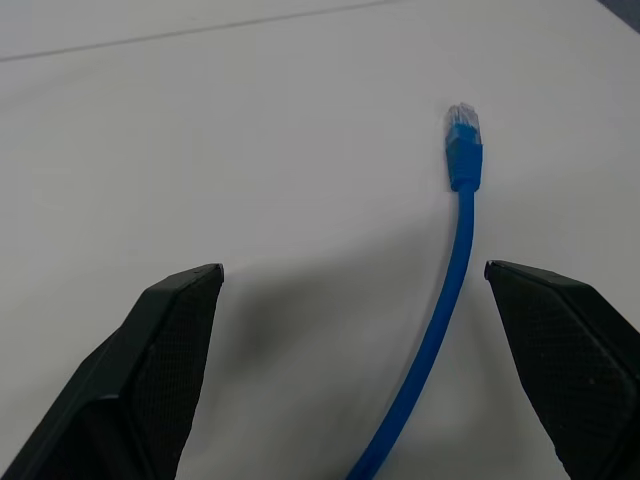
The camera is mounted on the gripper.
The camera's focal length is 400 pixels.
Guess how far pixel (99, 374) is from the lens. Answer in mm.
Approximately 59 mm.
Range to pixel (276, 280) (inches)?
Approximately 4.5 in.
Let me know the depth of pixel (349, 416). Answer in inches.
Approximately 3.9 in.
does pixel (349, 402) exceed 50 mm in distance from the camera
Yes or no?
Yes.
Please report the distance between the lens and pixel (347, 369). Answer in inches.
Approximately 4.1 in.
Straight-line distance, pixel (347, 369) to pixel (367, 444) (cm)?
Approximately 1.8 cm.
